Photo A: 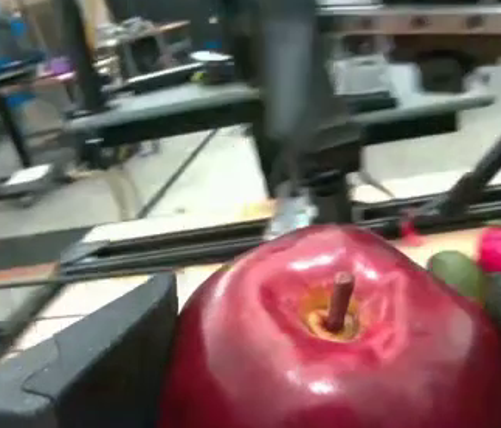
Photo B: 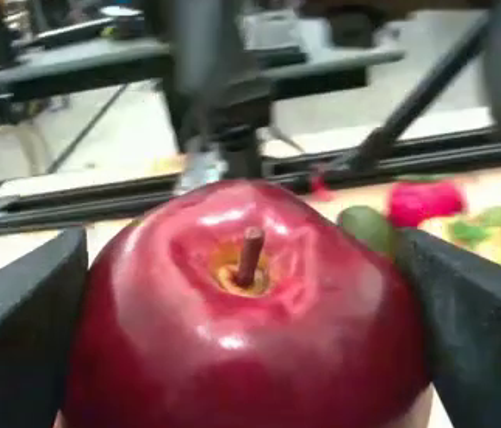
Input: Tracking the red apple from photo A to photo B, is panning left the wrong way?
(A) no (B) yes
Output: (A)
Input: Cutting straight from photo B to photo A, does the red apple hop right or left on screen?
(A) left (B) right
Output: (B)
